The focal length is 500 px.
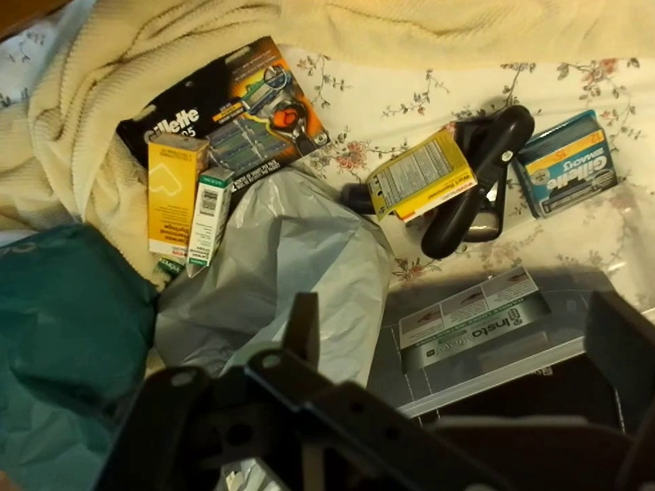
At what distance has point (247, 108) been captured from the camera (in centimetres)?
54.5

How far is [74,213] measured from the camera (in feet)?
1.894

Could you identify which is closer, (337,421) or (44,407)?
(337,421)

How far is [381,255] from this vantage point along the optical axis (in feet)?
1.725

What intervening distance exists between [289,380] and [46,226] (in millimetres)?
607

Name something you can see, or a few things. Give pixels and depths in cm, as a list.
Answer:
- Gillette box (567, 164): 53.4 cm
- black Gillette pack (264, 116): 54.8 cm

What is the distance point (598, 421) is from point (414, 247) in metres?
0.285

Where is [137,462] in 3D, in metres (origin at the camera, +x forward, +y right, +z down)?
(0.086, -0.032, 0.036)

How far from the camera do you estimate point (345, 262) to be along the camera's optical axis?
50.1 centimetres

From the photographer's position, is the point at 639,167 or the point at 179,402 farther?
the point at 639,167

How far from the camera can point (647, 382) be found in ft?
0.404

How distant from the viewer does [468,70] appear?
527mm

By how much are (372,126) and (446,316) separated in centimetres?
22.7

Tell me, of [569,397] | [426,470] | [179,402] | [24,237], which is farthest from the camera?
[24,237]

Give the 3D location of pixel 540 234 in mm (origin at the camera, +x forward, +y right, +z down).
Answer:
(624, 273, -14)

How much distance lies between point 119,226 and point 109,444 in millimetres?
223

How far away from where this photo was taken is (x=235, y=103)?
1.783 feet

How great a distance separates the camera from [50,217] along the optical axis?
60.4 centimetres
